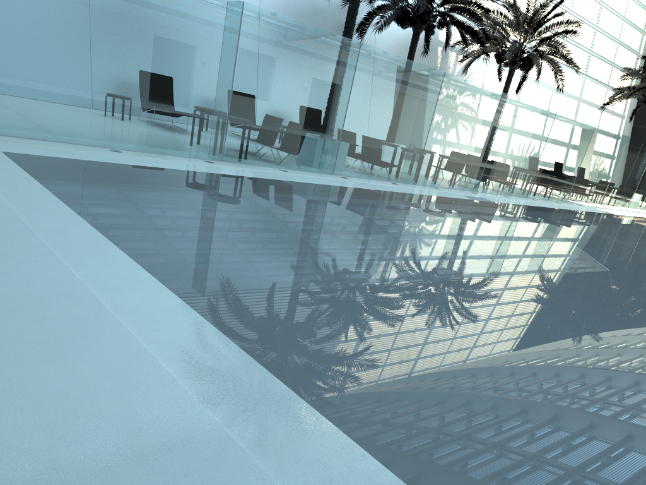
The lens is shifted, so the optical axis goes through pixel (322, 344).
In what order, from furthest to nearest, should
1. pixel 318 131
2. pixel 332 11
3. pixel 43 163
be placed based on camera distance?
pixel 332 11 → pixel 318 131 → pixel 43 163

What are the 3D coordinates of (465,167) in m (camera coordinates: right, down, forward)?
(3.93, -4.87, 15.13)

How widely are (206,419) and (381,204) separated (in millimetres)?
8289

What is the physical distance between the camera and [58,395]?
2479mm

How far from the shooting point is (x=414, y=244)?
7448 mm

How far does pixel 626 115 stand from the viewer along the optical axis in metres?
34.3

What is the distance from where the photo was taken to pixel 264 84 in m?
10.2

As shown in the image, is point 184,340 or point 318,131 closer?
point 184,340

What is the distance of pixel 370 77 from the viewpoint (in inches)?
461

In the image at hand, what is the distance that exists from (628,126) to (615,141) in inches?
726

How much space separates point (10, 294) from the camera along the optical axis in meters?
3.30

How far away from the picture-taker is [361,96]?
464 inches

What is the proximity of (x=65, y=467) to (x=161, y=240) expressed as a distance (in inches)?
135

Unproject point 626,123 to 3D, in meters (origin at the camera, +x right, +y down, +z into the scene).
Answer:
(19.11, -13.92, 34.60)

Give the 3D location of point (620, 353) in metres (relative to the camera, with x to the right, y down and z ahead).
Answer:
(2.70, 0.08, 5.00)

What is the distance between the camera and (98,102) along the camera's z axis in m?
8.57

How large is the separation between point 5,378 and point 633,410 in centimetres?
389

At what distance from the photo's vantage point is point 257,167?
10.7 m

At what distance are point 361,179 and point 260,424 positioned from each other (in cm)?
1100

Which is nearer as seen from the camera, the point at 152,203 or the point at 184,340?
the point at 184,340

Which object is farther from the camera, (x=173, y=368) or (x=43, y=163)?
(x=43, y=163)

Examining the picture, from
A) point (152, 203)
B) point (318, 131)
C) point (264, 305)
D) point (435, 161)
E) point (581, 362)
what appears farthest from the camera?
point (435, 161)

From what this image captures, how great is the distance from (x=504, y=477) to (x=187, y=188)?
6.26 metres
